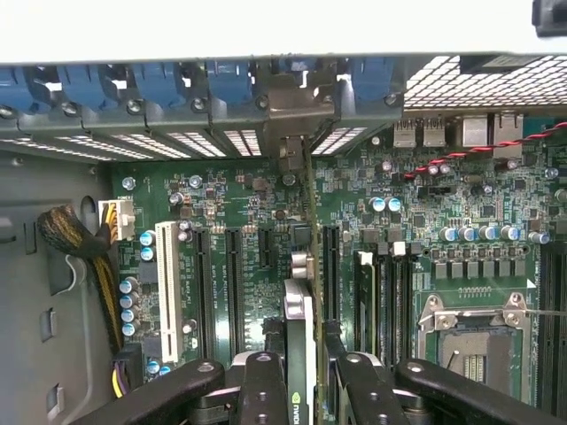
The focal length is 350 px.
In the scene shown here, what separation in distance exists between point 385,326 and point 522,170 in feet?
0.442

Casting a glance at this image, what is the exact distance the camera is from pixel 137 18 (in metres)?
0.068

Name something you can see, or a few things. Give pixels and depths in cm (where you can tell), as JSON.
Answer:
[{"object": "motherboard", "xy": [238, 204], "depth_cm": 22.1}, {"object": "gpu", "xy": [299, 319]}, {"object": "CPU socket", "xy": [475, 342], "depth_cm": 22.9}]

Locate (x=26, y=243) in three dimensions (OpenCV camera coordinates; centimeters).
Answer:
(-11.2, 1.1, 15.1)

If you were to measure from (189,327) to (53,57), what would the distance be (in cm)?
17.6

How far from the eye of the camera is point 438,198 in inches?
8.82

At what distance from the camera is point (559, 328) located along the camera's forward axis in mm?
231

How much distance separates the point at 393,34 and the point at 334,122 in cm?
5.1

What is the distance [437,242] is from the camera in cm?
22.6

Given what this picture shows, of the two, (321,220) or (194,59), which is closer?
(194,59)

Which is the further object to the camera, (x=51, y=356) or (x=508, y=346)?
(x=508, y=346)

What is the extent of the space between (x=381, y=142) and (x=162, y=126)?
0.145m

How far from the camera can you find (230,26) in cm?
6.9

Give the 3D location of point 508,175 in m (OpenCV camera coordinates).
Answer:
(0.146, -0.027, 0.224)

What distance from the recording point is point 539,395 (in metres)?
0.234

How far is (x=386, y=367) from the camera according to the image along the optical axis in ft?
0.746

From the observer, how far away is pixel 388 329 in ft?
0.743

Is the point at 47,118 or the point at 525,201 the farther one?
the point at 525,201
